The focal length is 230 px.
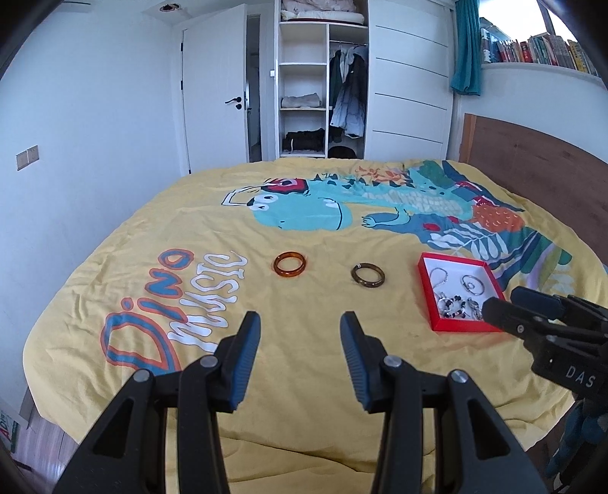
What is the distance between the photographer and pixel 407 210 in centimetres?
77.0

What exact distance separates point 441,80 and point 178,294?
211.6 cm

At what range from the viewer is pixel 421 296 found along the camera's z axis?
0.439 m

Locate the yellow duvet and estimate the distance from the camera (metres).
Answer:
[312, 384], 0.299 metres

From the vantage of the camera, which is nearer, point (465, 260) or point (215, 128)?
point (465, 260)

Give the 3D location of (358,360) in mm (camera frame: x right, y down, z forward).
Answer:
(23, 41, 84)

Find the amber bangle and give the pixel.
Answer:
(290, 265)

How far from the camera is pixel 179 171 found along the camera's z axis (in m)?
2.194

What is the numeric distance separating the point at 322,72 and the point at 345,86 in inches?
13.63

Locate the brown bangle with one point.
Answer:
[367, 274]

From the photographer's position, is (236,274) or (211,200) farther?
(211,200)

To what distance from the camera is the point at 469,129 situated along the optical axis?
1137 millimetres

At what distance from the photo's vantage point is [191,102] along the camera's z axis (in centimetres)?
174.5

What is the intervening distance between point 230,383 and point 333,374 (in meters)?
0.286

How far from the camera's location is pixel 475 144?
112.8 cm

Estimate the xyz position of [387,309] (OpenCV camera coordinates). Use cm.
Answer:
(16.8, 10.3, 42.5)

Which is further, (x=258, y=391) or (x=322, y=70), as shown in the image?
(x=322, y=70)

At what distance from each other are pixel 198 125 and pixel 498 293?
2480 mm

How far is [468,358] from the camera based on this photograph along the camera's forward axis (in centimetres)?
30.0

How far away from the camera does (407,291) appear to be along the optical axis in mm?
457
